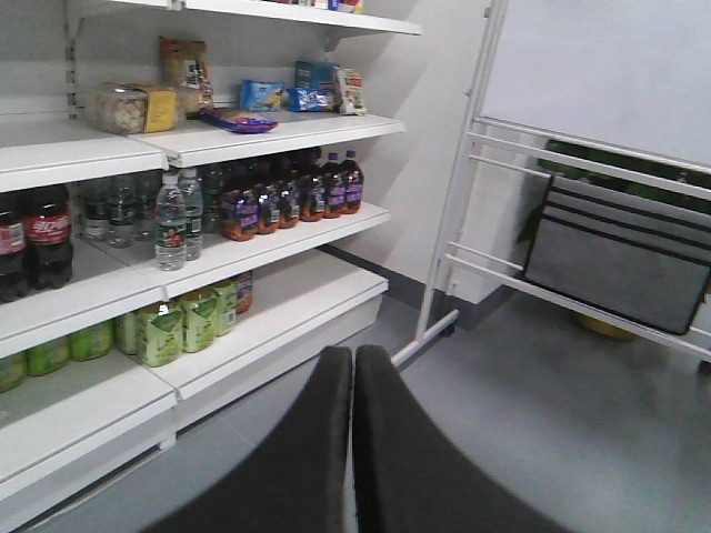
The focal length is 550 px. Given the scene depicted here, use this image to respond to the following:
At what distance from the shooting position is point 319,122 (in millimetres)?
1533

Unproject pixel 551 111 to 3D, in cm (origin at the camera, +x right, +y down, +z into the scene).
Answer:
(49.3, -34.7, 137.4)

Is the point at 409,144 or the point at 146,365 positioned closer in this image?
the point at 146,365

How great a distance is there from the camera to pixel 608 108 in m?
1.29

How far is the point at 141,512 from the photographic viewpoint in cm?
113.1

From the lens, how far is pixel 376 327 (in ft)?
6.17

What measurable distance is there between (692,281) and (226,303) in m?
1.08

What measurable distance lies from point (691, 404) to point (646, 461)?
1.361ft

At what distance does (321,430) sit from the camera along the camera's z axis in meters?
0.08

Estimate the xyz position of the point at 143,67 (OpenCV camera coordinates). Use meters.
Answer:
(-0.500, -0.440, 1.321)

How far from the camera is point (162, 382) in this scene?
47.76 inches

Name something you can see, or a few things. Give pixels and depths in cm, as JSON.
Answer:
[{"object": "white shelves", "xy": [301, 301], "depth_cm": 165.7}]

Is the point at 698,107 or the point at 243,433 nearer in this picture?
the point at 698,107

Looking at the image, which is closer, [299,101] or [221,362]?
[221,362]

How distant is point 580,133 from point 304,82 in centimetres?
82.1

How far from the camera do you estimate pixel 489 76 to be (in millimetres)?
1444

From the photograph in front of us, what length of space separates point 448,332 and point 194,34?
1.20 m

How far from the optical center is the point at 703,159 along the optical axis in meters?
1.18
